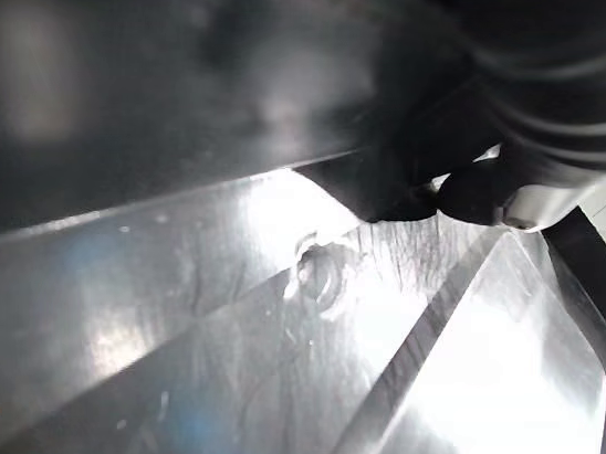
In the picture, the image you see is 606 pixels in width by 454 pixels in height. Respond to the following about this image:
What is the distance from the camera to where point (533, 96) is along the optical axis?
6.1cm

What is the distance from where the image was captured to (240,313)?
85 millimetres

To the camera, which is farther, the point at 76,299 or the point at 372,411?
the point at 372,411

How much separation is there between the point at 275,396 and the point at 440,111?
9.6 centimetres

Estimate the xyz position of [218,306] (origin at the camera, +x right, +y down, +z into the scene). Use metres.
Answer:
(-0.020, 0.019, 0.081)

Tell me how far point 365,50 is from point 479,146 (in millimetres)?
58

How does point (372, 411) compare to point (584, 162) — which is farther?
point (372, 411)

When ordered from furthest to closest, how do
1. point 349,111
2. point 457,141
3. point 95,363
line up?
point 457,141
point 349,111
point 95,363

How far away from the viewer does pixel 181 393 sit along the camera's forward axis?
0.07 meters

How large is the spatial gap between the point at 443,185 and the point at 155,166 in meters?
0.10

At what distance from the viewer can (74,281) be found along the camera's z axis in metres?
0.07

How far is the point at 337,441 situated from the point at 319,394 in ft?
0.04

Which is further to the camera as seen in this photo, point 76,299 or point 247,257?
point 247,257

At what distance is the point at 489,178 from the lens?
104mm

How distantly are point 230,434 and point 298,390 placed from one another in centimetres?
2.1

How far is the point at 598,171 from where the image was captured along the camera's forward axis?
7.4cm

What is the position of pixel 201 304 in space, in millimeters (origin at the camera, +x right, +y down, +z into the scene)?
(-23, 18, 79)

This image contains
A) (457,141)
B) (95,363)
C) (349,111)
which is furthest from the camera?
(457,141)

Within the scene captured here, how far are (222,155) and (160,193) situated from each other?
17 millimetres

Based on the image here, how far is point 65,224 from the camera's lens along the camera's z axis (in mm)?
68

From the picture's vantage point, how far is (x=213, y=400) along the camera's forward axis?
7.5 cm

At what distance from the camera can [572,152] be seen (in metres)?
0.07

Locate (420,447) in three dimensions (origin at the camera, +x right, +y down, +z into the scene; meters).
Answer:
(0.036, 0.068, 0.100)
